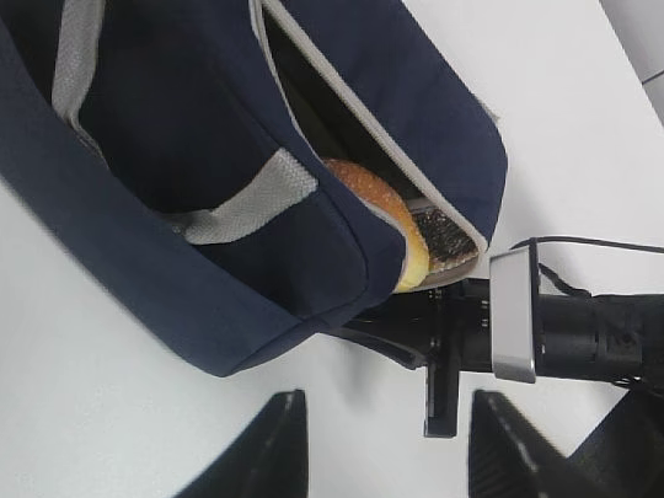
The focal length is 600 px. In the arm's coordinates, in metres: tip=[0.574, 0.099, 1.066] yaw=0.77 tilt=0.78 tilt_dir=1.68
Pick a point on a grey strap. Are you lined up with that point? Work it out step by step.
Grey strap: pixel (71, 48)
Spot straight below the gripper: (124, 425)
Gap right in the picture ≈ -0.056 m
Gap up in the picture ≈ 0.153 m
Picture right, in the arm's axes = (cos(yaw), sin(yaw)) = (cos(0.77), sin(0.77)) = (0.718, 0.696)
Picture up, in the arm's axes = (-sin(yaw), cos(yaw)) = (-0.696, 0.718)
Move = gap right * picture right + gap up * picture up = -0.056 * (0.718, 0.696) + 0.153 * (-0.696, 0.718) = (-0.147, 0.071) m
Target = tip + move = (0.574, 0.099) + (-0.147, 0.071) = (0.427, 0.170) m
Distance to move = sqrt((-0.147)^2 + 0.071^2) = 0.163 m
Lined up (within 0.02 m)? 0.163 >= 0.02, so no
